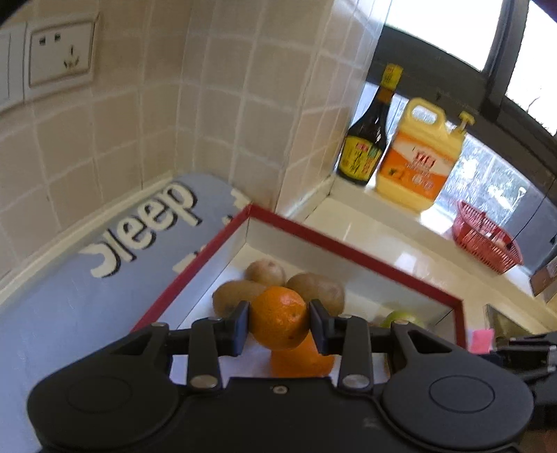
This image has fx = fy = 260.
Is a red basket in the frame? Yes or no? Yes.
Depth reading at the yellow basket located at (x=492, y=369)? I can't see the yellow basket here.
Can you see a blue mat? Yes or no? Yes.
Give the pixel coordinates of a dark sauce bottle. (x=369, y=136)
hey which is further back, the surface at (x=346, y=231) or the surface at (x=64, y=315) In terms of distance to the camera, between the surface at (x=346, y=231) and the surface at (x=64, y=315) the larger belongs to the surface at (x=346, y=231).
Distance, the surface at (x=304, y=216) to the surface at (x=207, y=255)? The direct distance between the surface at (x=304, y=216) and the surface at (x=207, y=255) works out to 0.241 m.
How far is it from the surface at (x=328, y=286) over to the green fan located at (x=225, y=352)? I can't tell, because I don't see any green fan.
